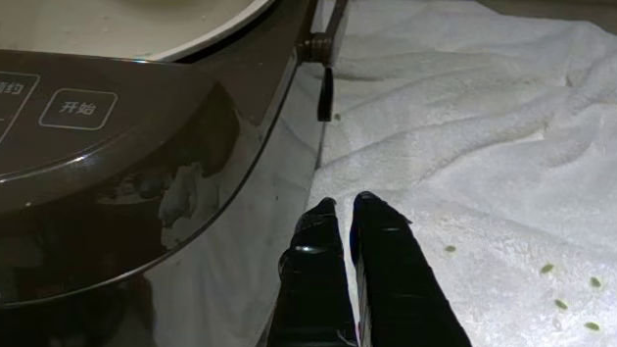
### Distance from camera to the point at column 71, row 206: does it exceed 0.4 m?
nope

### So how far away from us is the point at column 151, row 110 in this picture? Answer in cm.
17.3 cm

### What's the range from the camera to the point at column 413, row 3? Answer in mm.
666 mm

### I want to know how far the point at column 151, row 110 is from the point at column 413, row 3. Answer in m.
0.537 m

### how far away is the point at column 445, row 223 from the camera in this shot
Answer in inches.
17.5 in

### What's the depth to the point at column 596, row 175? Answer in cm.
49.1 cm

